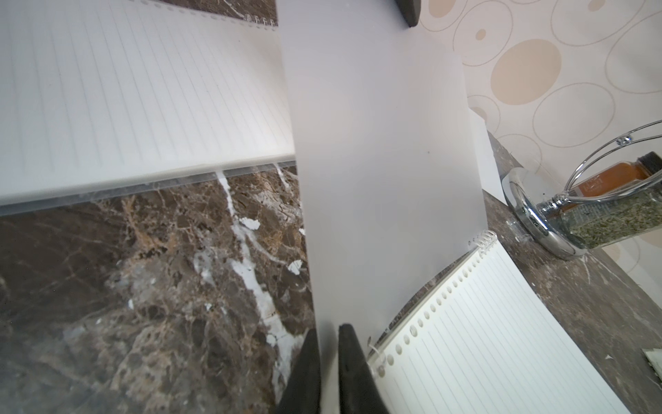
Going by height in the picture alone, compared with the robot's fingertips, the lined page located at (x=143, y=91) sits higher.
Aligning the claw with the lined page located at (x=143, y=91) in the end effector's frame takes 130 mm left and 83 mm up.
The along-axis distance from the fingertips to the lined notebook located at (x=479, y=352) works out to 41 mm.
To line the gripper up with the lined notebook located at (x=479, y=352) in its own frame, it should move 105 mm right and 71 mm down.
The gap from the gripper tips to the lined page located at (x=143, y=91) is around 191 mm.
